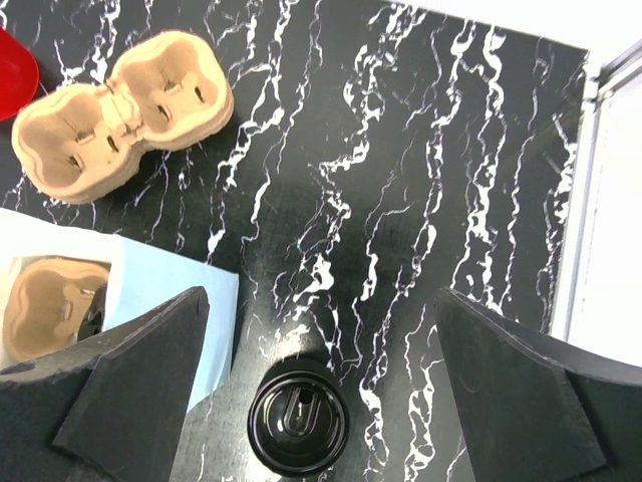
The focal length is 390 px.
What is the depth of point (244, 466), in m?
0.404
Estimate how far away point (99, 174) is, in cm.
37.8
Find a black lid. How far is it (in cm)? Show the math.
Location: (298, 422)
Edges: (251, 443), (340, 395)
Apparent span = sqrt((340 - 251)^2 + (443 - 395)^2) = 101 px
Actual span: about 8.6 cm
Distance from the camera = focal length * actual span / apparent span = 390 * 8.6 / 101 = 33.2 cm
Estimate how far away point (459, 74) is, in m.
0.475
